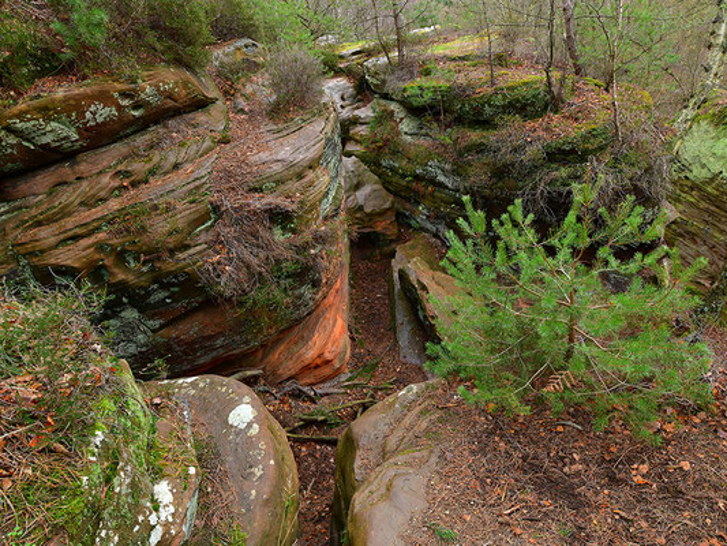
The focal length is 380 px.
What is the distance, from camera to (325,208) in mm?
8500

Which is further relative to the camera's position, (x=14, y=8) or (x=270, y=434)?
(x=14, y=8)

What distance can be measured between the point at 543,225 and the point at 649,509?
6754 mm

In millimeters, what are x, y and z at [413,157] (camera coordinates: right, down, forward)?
(1529, -3451, 11401)

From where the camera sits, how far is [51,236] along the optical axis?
594 centimetres

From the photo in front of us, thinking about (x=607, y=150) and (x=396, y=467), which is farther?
(x=607, y=150)

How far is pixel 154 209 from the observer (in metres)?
6.36

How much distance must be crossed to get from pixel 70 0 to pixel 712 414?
996 cm

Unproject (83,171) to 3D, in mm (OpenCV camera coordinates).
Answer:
(-4644, -1696, 6608)

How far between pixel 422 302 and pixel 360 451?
5063 millimetres

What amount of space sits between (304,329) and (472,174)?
5753 mm

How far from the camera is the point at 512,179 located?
9.08 metres

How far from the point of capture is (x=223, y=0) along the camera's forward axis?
35.7 ft

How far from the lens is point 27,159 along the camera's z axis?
20.4 feet

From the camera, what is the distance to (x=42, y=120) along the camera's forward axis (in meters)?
6.04

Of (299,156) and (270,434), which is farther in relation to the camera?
(299,156)

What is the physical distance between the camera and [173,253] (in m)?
6.35

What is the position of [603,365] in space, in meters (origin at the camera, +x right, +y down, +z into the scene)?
(2.27, 0.87, 3.51)

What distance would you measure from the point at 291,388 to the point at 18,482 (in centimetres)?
619

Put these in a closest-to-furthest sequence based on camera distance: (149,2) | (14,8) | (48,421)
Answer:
(48,421) < (14,8) < (149,2)

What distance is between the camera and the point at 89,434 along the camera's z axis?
9.66ft

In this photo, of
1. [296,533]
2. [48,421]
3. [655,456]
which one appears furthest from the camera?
[296,533]

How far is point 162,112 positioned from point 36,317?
5569 mm
